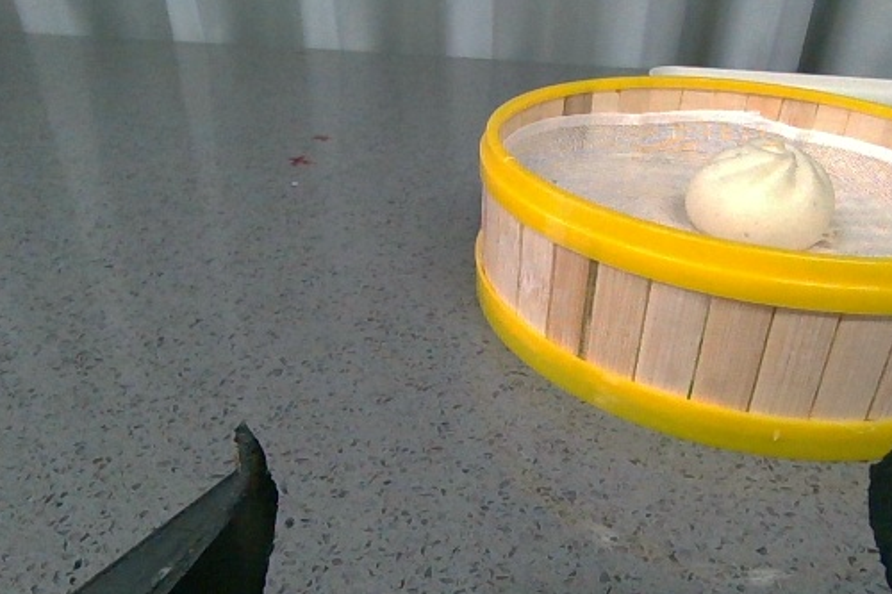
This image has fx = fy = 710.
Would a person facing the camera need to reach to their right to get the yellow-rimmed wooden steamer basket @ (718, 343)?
no
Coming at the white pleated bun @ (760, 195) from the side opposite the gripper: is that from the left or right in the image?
right
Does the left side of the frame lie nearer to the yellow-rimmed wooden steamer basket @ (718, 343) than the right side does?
no
